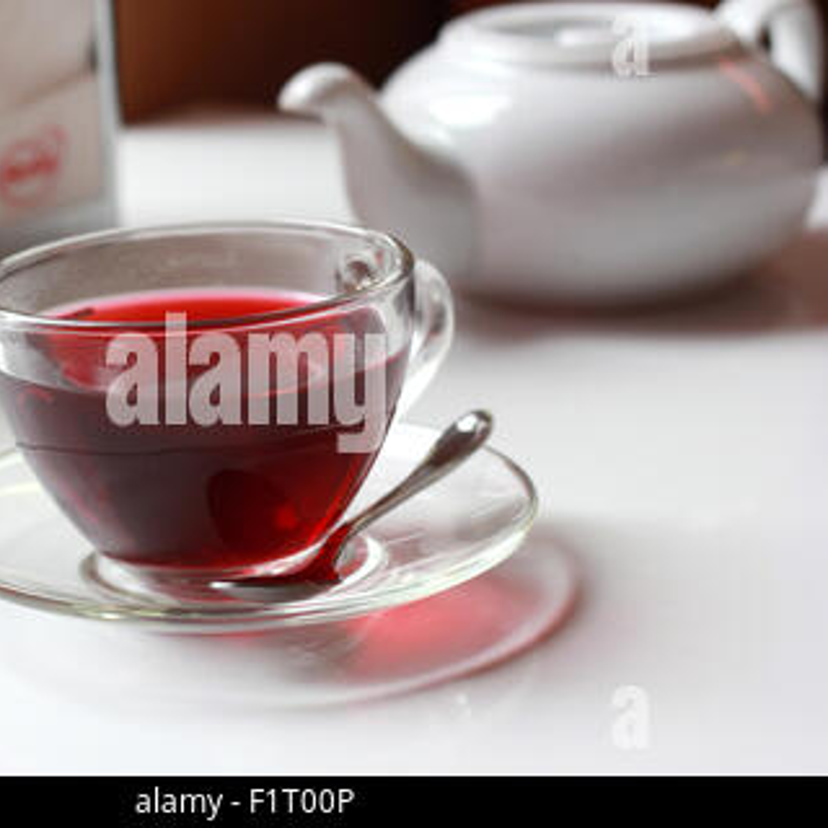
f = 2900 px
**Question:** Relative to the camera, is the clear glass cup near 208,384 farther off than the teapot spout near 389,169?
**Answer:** no

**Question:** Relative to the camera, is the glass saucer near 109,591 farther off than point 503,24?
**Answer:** no

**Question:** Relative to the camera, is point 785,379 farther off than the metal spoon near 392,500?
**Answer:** yes

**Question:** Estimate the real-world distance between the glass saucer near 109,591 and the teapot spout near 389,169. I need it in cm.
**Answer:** 26.1 cm

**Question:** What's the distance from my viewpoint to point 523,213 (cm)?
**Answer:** 86.4 cm

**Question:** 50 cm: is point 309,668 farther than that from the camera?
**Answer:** yes

